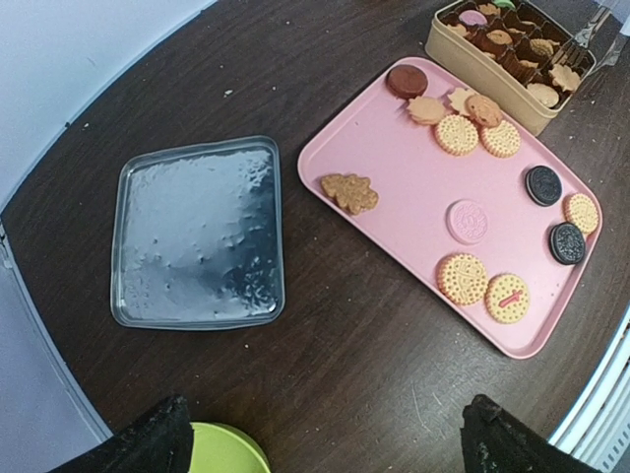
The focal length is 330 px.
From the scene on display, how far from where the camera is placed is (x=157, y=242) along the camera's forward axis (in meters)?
0.309

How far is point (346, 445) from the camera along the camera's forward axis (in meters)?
0.265

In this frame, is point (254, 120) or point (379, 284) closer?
point (379, 284)

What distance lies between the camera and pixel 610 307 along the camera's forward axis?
0.280m

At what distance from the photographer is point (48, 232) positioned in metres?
0.323

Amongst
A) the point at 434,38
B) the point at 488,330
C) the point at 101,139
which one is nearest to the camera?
the point at 488,330

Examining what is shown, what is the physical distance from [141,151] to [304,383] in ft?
1.027

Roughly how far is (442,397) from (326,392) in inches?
4.24

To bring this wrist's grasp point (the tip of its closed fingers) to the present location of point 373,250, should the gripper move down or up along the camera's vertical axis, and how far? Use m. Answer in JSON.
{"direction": "up", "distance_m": 0.049}

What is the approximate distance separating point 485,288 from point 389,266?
0.311ft

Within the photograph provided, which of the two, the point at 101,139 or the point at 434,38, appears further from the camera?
the point at 101,139

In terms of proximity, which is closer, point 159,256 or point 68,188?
point 159,256

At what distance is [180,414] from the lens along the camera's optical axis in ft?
0.286

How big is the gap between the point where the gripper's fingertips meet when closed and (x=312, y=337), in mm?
198

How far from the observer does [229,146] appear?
331mm

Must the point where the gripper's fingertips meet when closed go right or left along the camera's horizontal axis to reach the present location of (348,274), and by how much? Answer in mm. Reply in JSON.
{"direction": "right", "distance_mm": 22}

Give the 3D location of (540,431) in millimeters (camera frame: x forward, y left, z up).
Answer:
(256, -225, -190)

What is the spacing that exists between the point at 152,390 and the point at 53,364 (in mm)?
150

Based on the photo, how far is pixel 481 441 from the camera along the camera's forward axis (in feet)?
0.252

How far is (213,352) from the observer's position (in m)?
0.288

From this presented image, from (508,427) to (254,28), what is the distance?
1.589 feet

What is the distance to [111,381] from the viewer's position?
28.2 centimetres

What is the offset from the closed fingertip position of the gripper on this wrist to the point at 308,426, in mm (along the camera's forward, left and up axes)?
(177, 15, -109)

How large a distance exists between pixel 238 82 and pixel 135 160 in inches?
5.98

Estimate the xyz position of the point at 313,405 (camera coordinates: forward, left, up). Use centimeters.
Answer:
(27.4, 0.9, -14.2)

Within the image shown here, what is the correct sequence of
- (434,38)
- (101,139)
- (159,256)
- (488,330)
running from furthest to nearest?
(101,139)
(434,38)
(159,256)
(488,330)

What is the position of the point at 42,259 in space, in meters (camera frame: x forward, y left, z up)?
(0.315, 0.355, -0.016)
